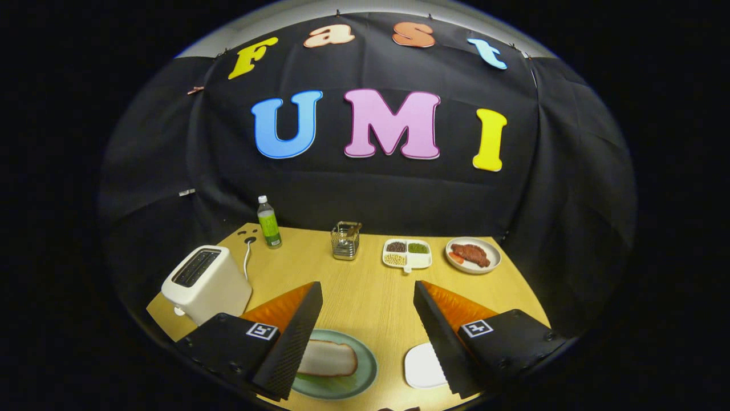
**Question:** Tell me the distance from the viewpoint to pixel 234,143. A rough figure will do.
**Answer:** Approximately 65 centimetres.

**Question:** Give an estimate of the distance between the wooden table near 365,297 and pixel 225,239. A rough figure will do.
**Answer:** Approximately 68 centimetres.

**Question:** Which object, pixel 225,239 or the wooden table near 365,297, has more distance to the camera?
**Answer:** Pixel 225,239.

